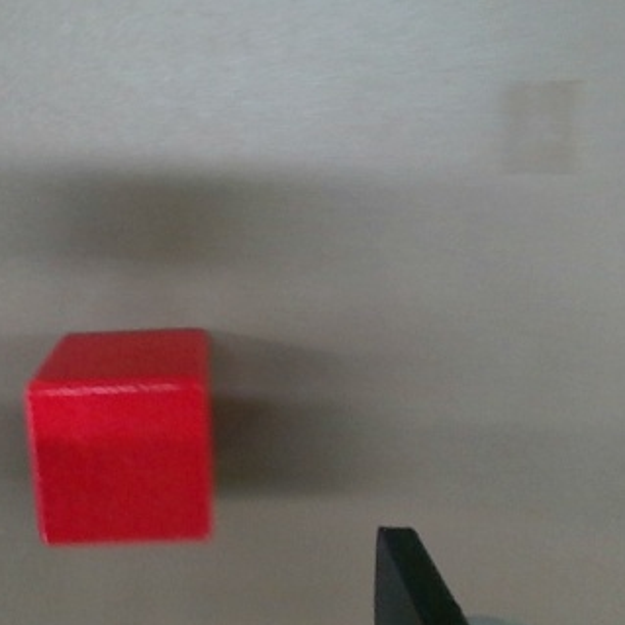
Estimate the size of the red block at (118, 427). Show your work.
True size ≈ 6.4 cm
Edge pixels: (114, 331), (123, 543)
Size in the image = √((123 - 114)² + (543 - 331)²) = 212 px
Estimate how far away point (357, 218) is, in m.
0.244
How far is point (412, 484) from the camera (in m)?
0.259
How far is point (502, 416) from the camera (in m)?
0.255
